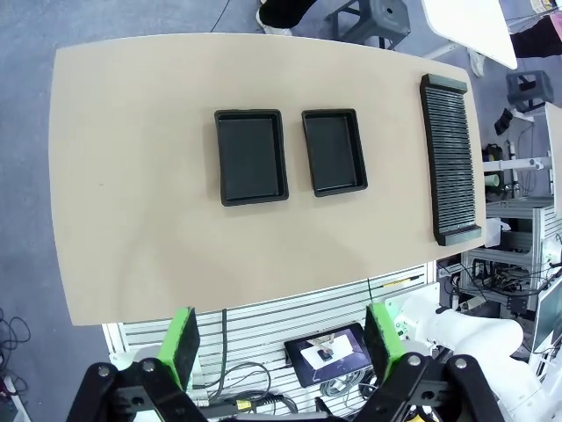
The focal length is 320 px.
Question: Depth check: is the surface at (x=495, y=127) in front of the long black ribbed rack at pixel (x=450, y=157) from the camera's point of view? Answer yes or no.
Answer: no

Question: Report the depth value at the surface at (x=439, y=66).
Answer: 81.9 cm

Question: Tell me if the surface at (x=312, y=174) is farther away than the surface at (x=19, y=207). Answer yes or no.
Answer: no

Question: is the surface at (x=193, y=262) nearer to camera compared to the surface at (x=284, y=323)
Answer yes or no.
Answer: yes

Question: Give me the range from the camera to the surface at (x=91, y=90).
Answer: 53.1 cm

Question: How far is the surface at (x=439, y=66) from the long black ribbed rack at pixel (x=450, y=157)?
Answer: 29.6 cm

